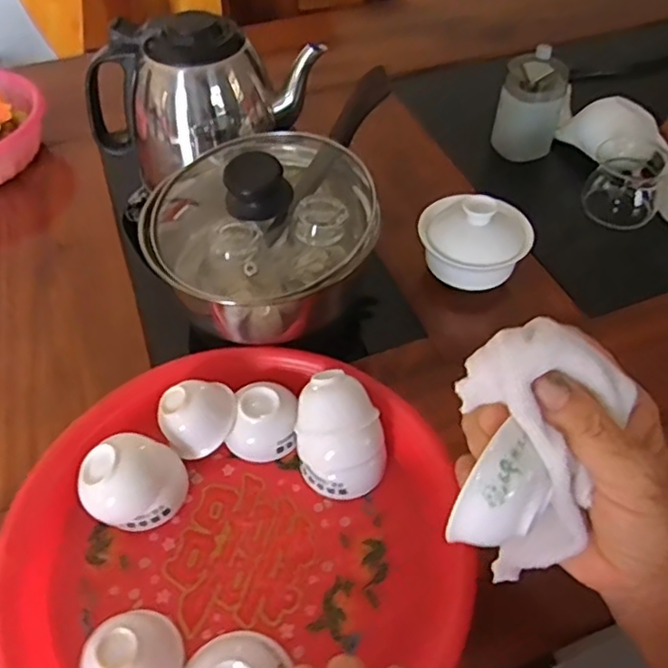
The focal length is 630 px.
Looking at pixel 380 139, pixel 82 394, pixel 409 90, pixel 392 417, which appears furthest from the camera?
pixel 409 90

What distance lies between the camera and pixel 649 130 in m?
0.569

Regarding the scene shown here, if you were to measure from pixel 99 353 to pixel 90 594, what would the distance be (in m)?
0.177

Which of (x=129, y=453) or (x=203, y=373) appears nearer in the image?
(x=129, y=453)

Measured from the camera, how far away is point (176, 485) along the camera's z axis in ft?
1.264

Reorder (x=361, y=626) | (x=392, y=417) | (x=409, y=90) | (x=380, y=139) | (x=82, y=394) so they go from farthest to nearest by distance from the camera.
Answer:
(x=409, y=90), (x=380, y=139), (x=82, y=394), (x=392, y=417), (x=361, y=626)

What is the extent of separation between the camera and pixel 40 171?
628 millimetres

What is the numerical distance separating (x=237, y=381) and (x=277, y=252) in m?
0.106

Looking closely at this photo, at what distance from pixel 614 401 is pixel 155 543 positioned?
0.267 metres

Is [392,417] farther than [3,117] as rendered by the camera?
No

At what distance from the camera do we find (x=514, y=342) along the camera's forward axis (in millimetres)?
248

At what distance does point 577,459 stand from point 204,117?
39.9cm

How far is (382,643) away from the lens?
0.332 meters

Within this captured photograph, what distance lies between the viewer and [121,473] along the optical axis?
0.365 m

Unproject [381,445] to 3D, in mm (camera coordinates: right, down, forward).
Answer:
(30, 70, 397)

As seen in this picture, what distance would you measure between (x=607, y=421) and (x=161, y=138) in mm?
425

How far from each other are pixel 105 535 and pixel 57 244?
276mm

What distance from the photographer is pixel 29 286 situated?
0.509 m

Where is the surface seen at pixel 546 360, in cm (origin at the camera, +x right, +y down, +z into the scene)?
(8.3, 1.0, 24.7)

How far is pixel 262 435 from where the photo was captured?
1.318 feet

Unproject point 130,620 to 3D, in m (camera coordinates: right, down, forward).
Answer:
(-0.104, 0.146, 0.324)

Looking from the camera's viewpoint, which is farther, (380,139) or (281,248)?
(380,139)

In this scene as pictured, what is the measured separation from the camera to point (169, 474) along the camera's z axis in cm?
38.3
